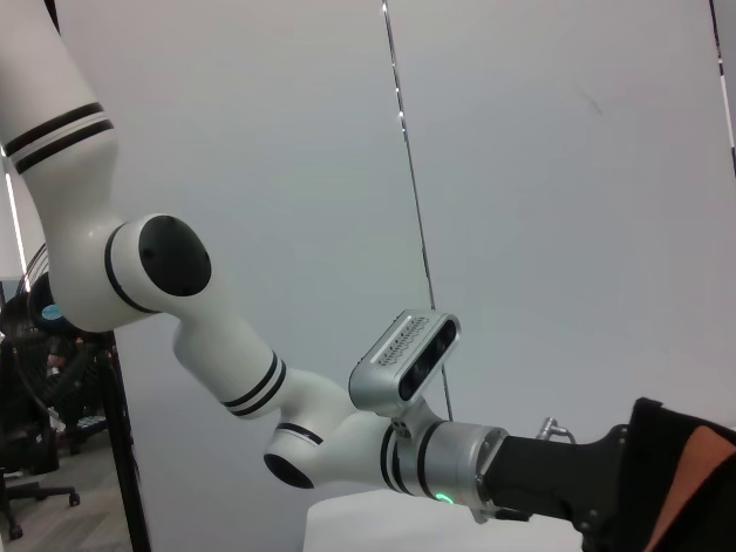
Find the depth of the surface at (510, 284). Give it in centimetres. Answer in JSON. Answer: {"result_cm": 88.2}
Let me know the depth of the surface at (284, 116). Give it in centimetres. Answer in JSON. Answer: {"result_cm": 85.9}
What distance is the surface at (355, 339) from the camera at in centimetres? Answer in JSON. Answer: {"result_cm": 88.3}
